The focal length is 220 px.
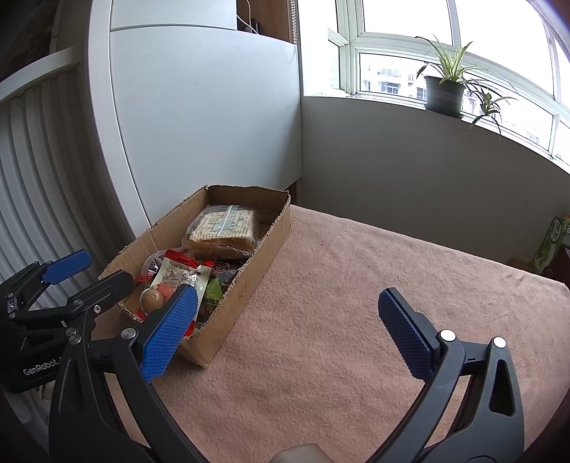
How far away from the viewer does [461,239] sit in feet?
2.075

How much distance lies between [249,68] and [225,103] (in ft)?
0.427

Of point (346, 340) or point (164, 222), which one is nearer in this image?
point (346, 340)

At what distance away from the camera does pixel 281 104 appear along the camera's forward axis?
60.5 cm

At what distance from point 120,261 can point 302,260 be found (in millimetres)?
250

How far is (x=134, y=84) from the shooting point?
229 millimetres

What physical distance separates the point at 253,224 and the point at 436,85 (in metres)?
0.678

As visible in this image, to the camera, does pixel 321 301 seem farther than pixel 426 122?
No

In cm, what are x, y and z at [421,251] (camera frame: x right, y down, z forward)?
(21.0, 4.0, 29.2)

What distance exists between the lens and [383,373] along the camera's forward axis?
0.160 m

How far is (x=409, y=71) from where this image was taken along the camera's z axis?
95.6cm

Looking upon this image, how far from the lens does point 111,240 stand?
0.372 metres

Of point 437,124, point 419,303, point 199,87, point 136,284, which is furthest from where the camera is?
point 437,124

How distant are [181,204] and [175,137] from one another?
0.132 metres

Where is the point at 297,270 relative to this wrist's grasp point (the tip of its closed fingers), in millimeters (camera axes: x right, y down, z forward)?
(13, 23, 155)

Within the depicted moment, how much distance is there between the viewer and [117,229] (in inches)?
14.89

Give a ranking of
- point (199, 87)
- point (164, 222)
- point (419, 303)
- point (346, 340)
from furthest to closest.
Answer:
point (199, 87), point (164, 222), point (419, 303), point (346, 340)

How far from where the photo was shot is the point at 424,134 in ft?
1.796

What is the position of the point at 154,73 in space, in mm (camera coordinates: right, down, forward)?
(-221, -254, 250)

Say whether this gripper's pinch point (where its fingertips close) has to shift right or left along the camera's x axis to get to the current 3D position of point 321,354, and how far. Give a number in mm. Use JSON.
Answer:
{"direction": "right", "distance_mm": 34}

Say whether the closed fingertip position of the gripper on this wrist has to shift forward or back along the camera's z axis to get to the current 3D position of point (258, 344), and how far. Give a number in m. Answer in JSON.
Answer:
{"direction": "forward", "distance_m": 0.067}

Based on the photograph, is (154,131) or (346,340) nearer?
(346,340)

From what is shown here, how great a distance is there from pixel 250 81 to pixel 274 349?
56.1 centimetres

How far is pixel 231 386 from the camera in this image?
15.8cm

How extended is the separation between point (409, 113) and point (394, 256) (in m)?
0.520

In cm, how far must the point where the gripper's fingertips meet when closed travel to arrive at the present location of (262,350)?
10.9

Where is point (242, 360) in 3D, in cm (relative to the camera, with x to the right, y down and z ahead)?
(-4.3, 13.2, 18.1)
